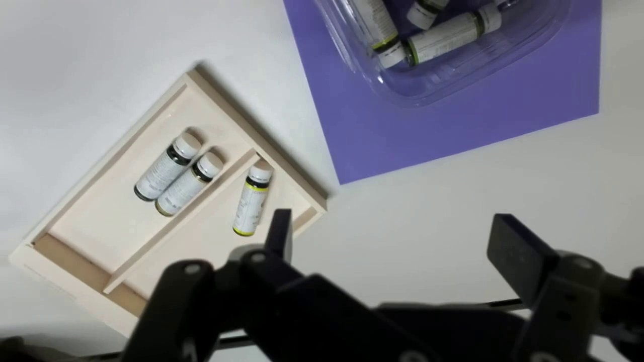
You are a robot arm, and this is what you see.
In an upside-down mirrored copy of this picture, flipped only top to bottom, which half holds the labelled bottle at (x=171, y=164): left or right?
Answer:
Left.
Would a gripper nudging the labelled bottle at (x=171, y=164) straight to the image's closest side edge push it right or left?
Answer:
Left.
